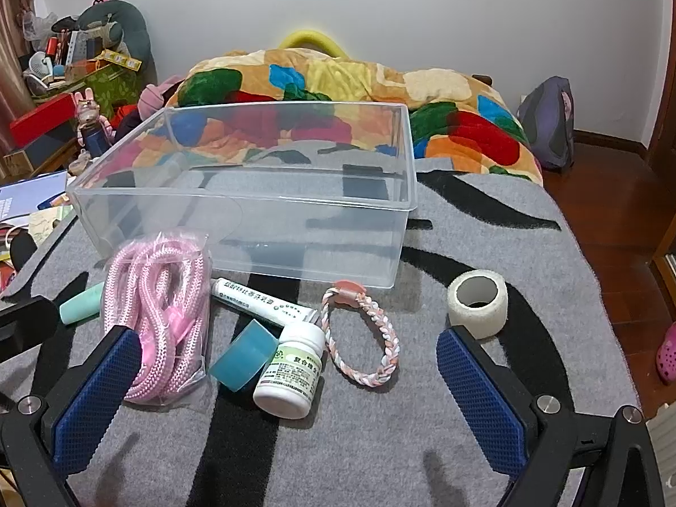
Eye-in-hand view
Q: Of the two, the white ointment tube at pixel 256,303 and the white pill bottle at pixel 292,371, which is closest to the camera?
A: The white pill bottle
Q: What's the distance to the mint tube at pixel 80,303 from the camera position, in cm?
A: 23.0 centimetres
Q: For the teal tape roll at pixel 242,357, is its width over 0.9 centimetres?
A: Yes
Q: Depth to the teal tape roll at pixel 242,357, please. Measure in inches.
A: 6.4 inches
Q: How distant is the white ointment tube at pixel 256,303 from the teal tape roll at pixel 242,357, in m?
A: 0.056 metres
